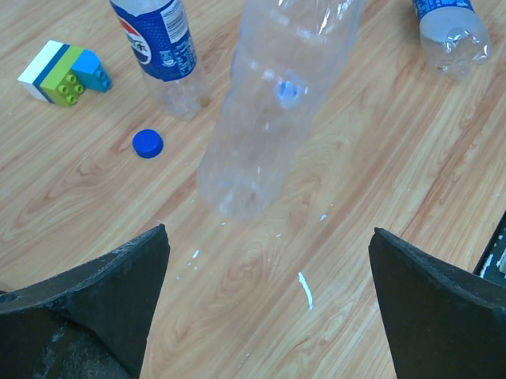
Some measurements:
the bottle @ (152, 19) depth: 27.2 cm
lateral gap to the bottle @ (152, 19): left: 9.4 cm
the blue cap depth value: 36.0 cm
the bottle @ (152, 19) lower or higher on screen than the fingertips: higher
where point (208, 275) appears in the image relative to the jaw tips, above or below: below
